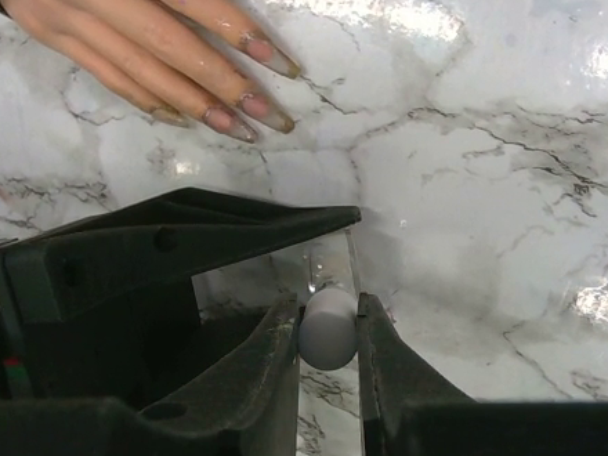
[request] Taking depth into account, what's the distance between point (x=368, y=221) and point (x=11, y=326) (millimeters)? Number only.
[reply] 136
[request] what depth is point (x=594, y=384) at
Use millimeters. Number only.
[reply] 209
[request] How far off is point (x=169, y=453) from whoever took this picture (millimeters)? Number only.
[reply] 38
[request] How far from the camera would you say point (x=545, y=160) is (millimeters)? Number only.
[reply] 199
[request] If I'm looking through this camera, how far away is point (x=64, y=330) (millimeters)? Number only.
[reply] 166
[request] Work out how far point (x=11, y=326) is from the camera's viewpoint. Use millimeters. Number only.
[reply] 152
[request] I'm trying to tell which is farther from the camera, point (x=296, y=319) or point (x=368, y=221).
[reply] point (x=368, y=221)
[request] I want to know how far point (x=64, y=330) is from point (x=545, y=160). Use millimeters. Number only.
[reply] 175
